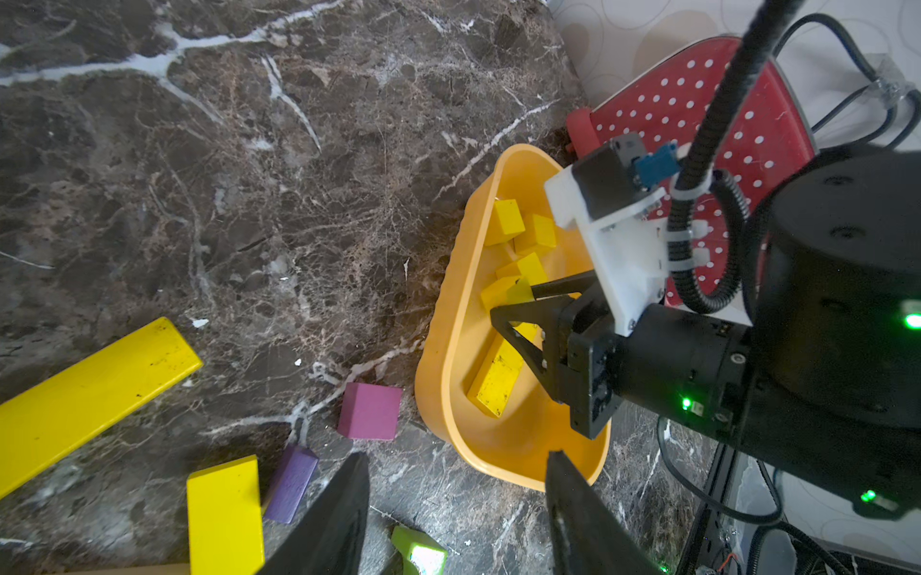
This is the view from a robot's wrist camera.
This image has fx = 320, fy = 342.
> The short yellow block at <225, 511> closer than 7 cm to the fingertips? Reply YES or NO.
NO
> The long scuffed yellow plank at <91, 388> closer than 11 cm to the fingertips? Reply YES or NO.
NO
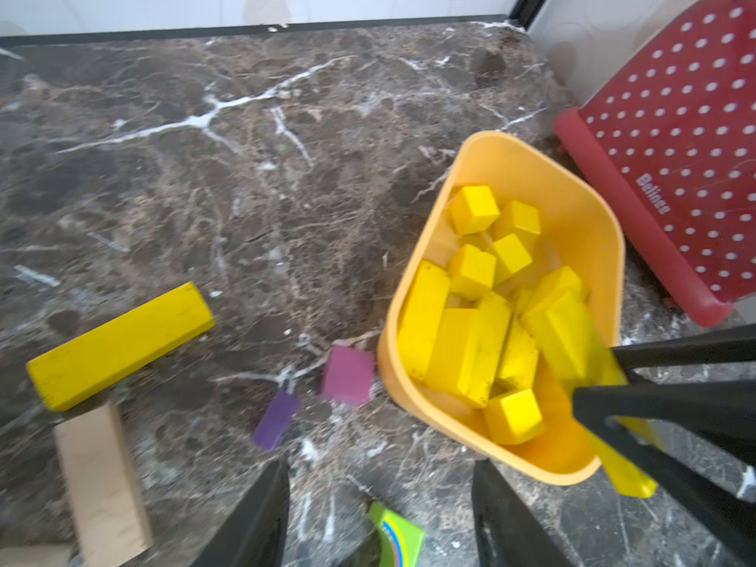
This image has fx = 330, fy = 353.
> The green block at <401, 536> closer than 6 cm to the fingertips? Reply YES or NO.
NO
> The yellow bar at <92, 361> closer than 30 cm to the fingertips? Reply YES or NO.
YES
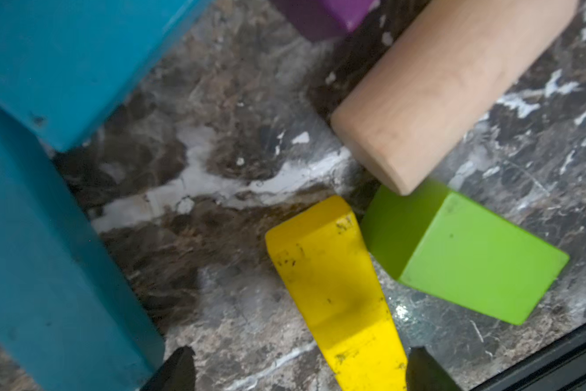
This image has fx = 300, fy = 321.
> The lime-green block at <446, 248> closer than 2.3 cm to the fingertips? Reply YES or NO.
NO
> The plain wooden cylinder at <499, 13> closer than 20 cm to the fingertips? Reply YES or NO.
YES
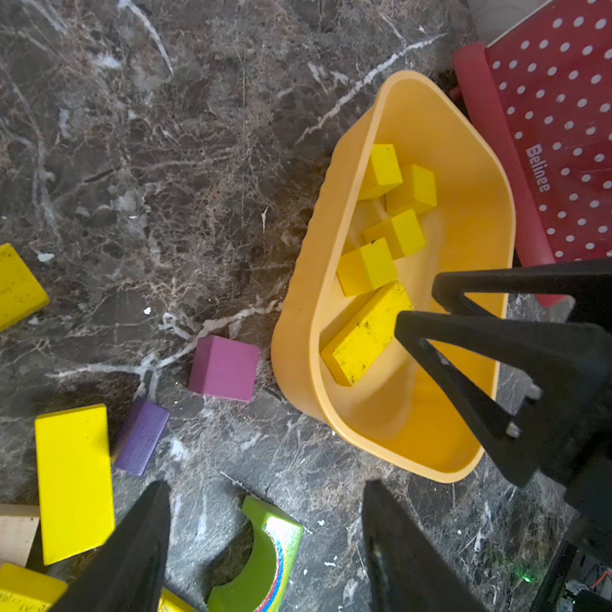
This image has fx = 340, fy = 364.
> The short yellow block at <362, 338> closer than 8 cm to the fingertips? Reply YES or NO.
NO
